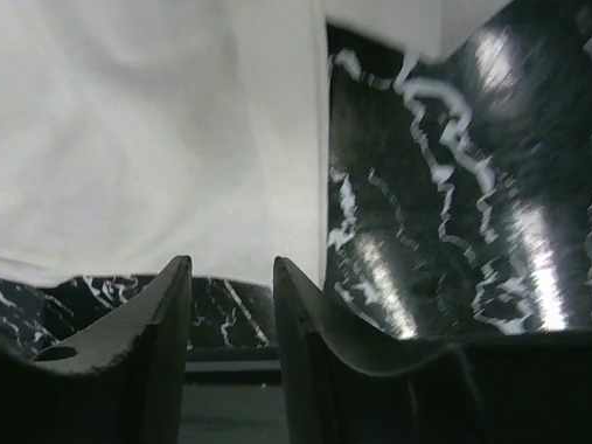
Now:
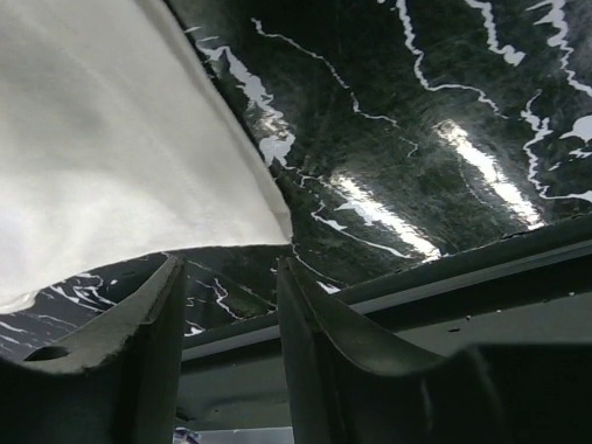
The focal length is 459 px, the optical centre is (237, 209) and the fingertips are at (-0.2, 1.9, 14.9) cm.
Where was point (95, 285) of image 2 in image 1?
[126, 285]
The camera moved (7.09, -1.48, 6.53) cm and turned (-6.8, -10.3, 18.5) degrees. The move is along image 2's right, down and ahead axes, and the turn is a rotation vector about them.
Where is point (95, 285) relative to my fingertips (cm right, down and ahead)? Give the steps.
In image 1: (126, 285)
Lens distortion: small
Corrected for the turn = (126, 285) rotated by (6.8, 10.3, -18.5) degrees = (230, 247)
Parallax in x = 230 - 95 = 135 px
Pixels from centre = 230 - 237 = -7 px
Depth = (focal length * move right - pixels from centre * move ahead) / parallax = (459 * 7.09 - (-7) * 6.53) / 135 = (3254.31 - (-45.71)) / 135 = 3300.02 / 135 = 24.4 cm
Right of the camera = (x - centre x) * depth / focal length = (95 - 237) * 24.4 / 459 = -7.5 cm
Down from the camera = (y - centre y) * depth / focal length = (285 - 209) * 24.4 / 459 = 4.0 cm
Offset = (right, down, depth) - fingertips = (-7.5, 4.0, 24.4) - (-0.2, 1.9, 14.9) = (-7.3, 2.1, 9.5) cm
Is that point where the fingertips would close? no
